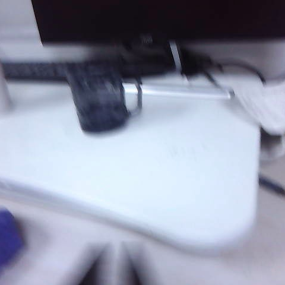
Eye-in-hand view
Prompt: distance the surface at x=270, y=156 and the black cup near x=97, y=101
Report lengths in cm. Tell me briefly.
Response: Looks like 25 cm.

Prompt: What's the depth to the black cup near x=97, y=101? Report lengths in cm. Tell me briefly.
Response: It's about 37 cm away.

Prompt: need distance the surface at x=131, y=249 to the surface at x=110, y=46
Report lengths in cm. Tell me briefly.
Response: About 55 cm apart.

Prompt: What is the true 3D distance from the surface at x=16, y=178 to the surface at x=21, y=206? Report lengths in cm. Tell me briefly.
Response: About 4 cm, straight-line.

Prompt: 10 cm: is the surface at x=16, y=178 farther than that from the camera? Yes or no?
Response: Yes

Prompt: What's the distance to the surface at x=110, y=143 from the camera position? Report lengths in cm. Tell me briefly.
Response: Close to 37 cm.

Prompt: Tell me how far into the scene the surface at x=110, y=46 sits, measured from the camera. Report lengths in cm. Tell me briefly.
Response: Around 69 cm.

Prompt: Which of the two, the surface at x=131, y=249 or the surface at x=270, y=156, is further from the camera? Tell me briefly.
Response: The surface at x=270, y=156, it's more distant.

